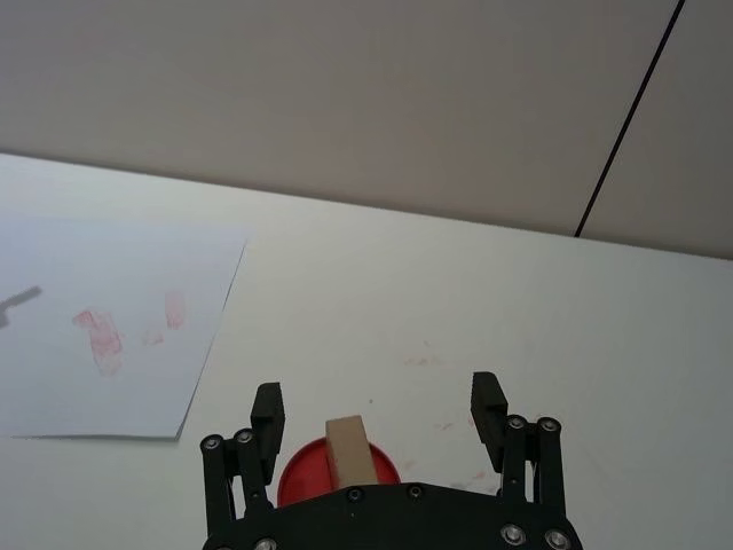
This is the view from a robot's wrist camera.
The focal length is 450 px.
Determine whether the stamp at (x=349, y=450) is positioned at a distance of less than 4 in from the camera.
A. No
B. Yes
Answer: A
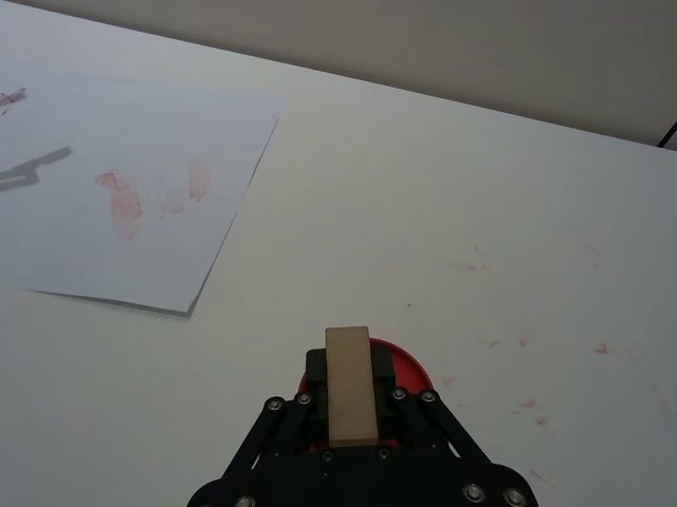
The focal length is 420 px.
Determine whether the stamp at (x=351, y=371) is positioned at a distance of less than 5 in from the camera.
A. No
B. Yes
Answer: A
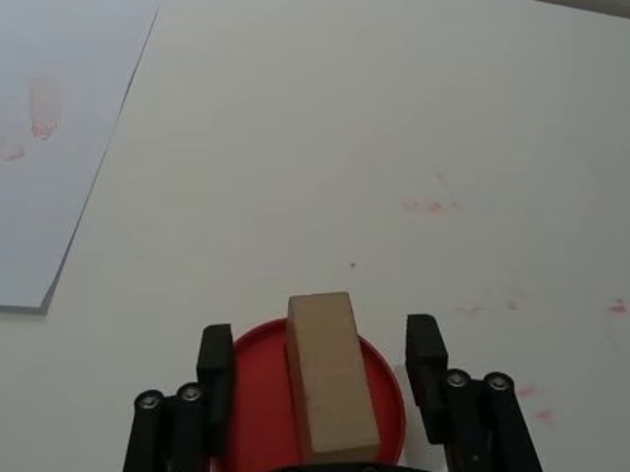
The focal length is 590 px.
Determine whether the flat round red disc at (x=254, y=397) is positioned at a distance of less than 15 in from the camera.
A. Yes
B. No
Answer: A
